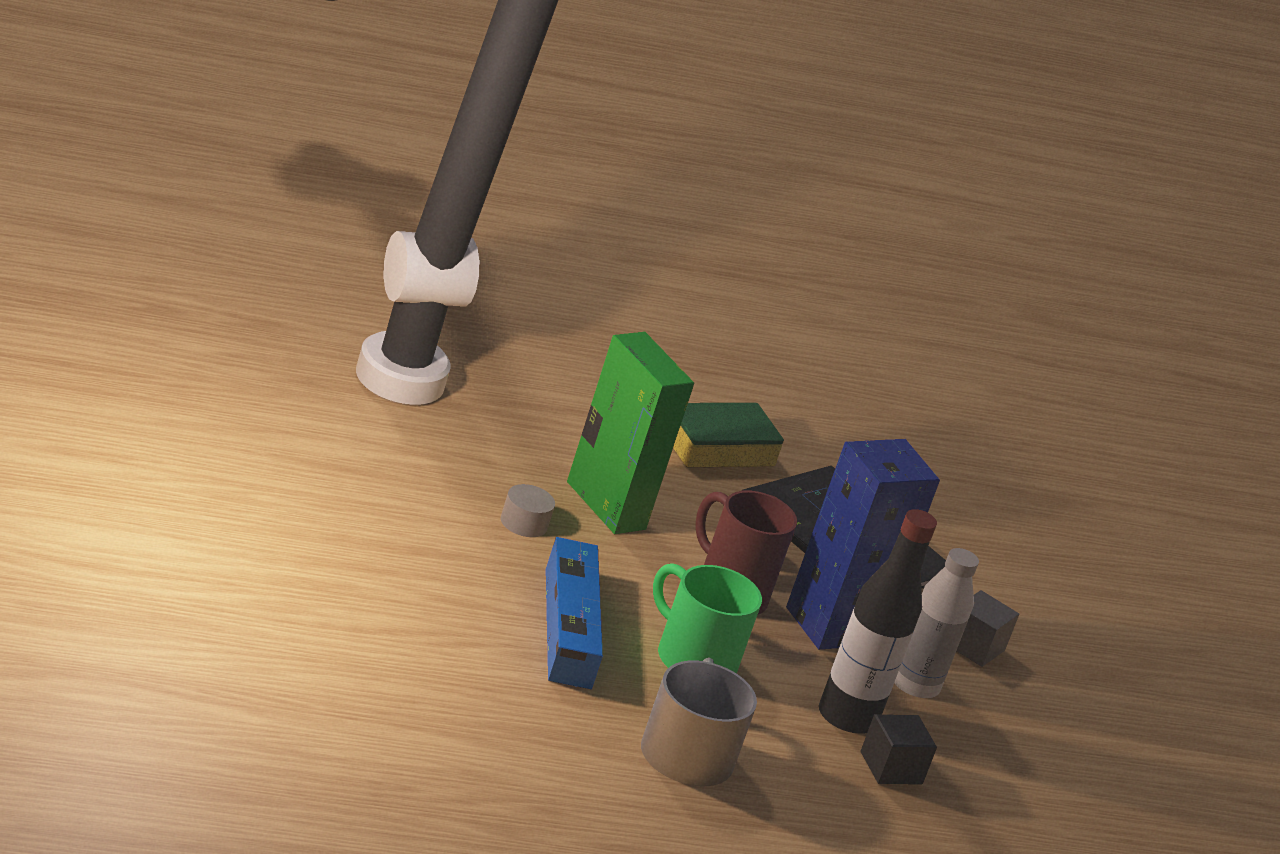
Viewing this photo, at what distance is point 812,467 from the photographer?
13.477 feet

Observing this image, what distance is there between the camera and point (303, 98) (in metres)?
4.49

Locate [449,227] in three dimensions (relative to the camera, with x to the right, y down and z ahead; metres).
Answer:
(-0.189, -0.198, 3.890)

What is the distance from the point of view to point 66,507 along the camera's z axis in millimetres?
3680

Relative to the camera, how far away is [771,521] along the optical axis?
12.640 ft

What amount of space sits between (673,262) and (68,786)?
1281 millimetres

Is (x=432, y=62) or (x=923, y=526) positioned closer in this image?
(x=923, y=526)

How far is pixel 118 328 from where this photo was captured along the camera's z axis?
3.97 m

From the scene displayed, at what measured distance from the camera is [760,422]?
4.09 meters

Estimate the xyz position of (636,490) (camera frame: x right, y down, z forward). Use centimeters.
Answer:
(-0.3, 6.3, 387.5)

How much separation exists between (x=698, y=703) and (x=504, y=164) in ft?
3.39

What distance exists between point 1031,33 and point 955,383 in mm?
984

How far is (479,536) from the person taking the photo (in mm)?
3829

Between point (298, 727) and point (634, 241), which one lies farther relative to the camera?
point (634, 241)

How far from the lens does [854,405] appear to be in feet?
13.91

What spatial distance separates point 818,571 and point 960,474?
0.41 meters

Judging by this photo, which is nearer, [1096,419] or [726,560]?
[726,560]

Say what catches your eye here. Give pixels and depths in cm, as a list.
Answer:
- mug (698, 723): 354.5 cm
- box (573, 613): 368.8 cm
